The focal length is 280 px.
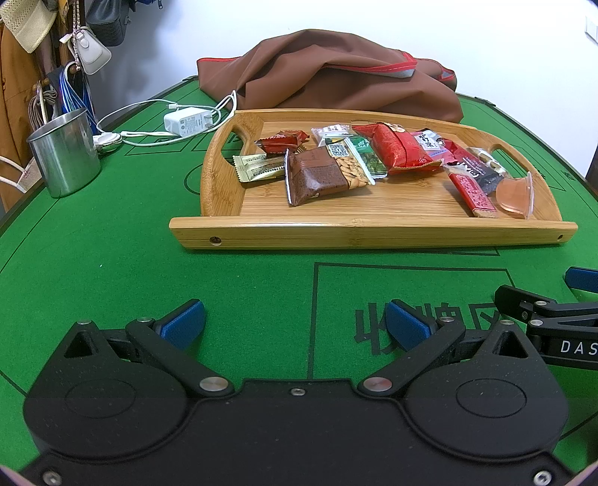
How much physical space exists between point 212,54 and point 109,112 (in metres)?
0.499

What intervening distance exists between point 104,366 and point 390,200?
22.6cm

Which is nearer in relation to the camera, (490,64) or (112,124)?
(112,124)

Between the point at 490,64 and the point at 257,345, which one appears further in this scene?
the point at 490,64

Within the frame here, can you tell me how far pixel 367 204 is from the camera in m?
0.223

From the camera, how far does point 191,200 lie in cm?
24.5

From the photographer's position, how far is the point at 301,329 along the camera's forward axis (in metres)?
0.151

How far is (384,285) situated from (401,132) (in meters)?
0.165

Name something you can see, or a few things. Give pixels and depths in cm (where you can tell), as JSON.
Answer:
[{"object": "white charger", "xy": [186, 122], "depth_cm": 34.8}, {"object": "green felt table", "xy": [111, 261], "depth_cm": 18.5}, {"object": "straw hat", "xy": [27, 22]}, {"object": "steel cup", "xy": [65, 153], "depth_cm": 23.7}]

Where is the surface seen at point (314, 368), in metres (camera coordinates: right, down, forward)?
(0.008, 0.069, 0.134)

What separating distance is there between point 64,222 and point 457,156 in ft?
1.464

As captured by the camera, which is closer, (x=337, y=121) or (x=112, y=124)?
(x=337, y=121)

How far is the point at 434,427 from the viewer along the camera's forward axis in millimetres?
42

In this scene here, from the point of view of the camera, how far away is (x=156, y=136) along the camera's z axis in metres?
0.376

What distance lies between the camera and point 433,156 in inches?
10.20

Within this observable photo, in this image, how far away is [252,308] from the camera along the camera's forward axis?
0.529 feet

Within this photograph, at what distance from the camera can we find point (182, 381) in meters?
0.060

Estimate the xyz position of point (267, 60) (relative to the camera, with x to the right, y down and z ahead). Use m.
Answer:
(-0.046, -0.259, 0.352)
